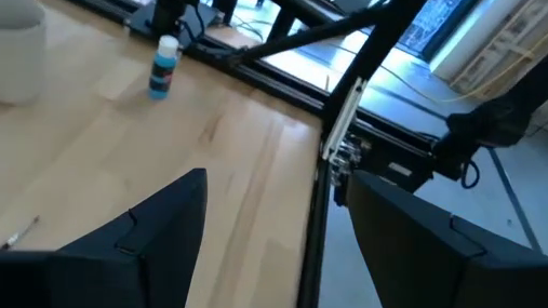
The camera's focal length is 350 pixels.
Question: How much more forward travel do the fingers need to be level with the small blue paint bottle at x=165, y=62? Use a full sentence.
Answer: The forward distance from the fingertips along the tool axis to the small blue paint bottle at x=165, y=62 is 42.2 centimetres.

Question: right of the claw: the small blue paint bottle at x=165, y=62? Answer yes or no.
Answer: No

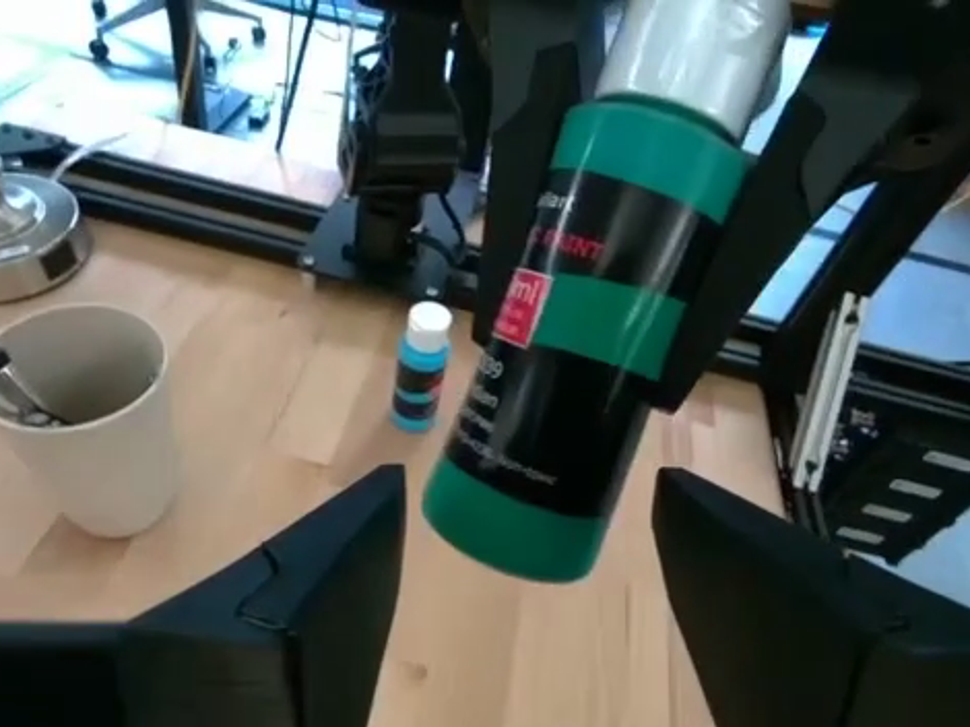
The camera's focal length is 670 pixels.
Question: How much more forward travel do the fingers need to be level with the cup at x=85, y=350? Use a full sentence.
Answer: The forward distance from the fingertips along the tool axis to the cup at x=85, y=350 is 23.9 centimetres.

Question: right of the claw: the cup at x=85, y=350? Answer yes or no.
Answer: No

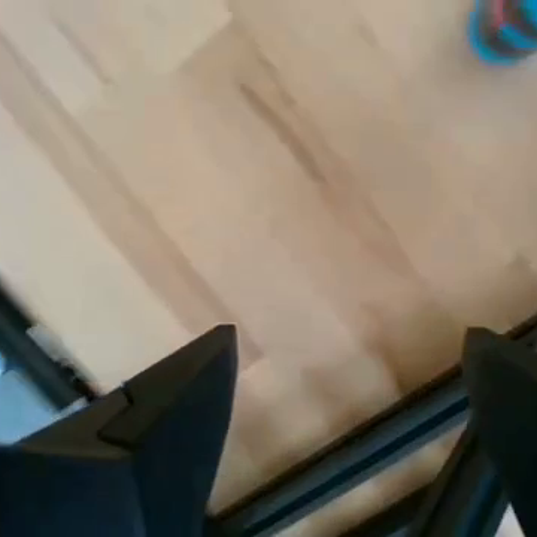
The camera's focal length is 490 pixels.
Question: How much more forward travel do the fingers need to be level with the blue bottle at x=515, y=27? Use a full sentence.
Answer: The forward distance from the fingertips along the tool axis to the blue bottle at x=515, y=27 is 9.9 centimetres.

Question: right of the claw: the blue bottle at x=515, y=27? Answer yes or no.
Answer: Yes

